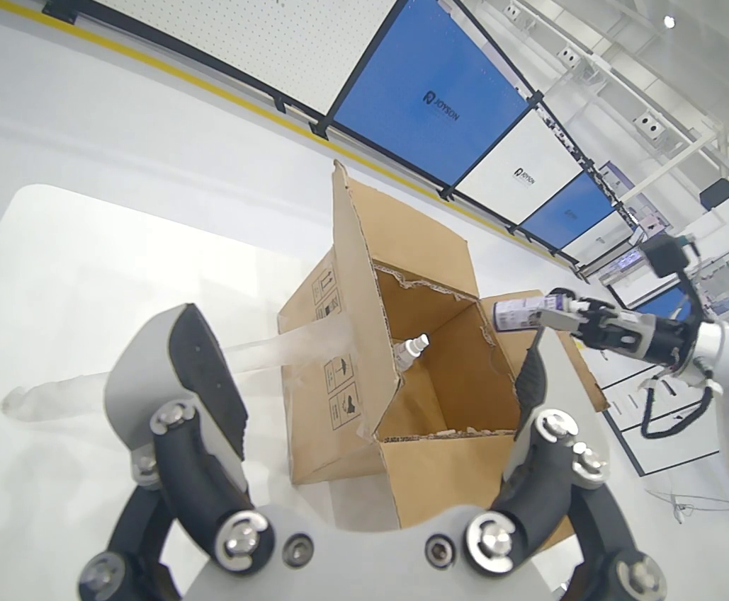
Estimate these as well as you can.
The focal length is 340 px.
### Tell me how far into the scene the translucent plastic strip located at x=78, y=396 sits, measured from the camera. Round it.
Around 31 centimetres

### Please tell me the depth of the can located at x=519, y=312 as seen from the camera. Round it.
Around 44 centimetres

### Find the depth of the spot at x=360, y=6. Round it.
Around 186 centimetres

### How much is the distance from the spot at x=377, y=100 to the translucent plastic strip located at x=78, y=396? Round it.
Around 252 centimetres

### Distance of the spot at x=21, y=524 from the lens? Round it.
Around 24 centimetres

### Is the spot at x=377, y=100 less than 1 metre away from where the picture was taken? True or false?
False

